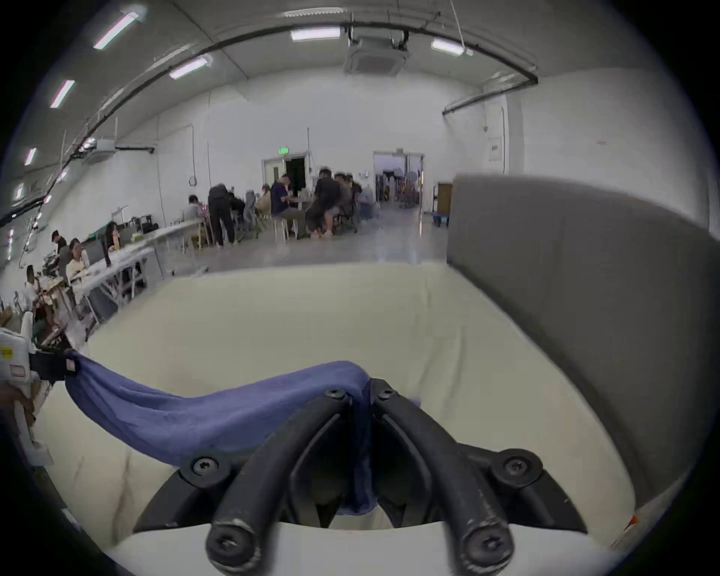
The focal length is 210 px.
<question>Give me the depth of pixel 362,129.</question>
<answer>Depth: 540.4 centimetres.</answer>
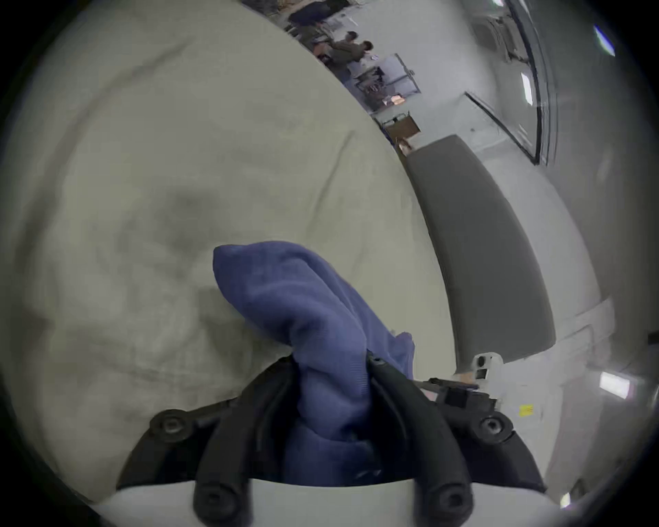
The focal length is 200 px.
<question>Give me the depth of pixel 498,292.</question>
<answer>Depth: 64.5 centimetres.</answer>
